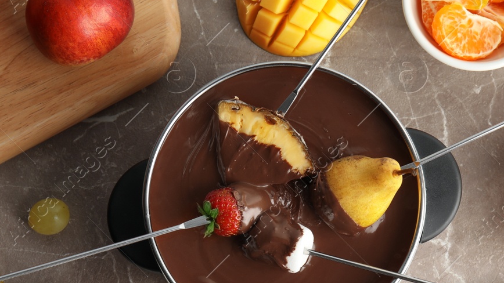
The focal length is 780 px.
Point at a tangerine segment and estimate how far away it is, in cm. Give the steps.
Position in the image: (464, 33)
Edge pixels: (434, 21), (498, 44)
Apparent span = √((498 − 434)² + (44 − 21)²) = 68 px
Physical span ≈ 4.8 cm
Depth = focal length × physical span ÷ apparent span = 780 × 4.8 ÷ 68 = 55.1 cm
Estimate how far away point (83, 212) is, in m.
0.584
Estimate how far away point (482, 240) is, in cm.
59.5
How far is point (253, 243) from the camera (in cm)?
47.6
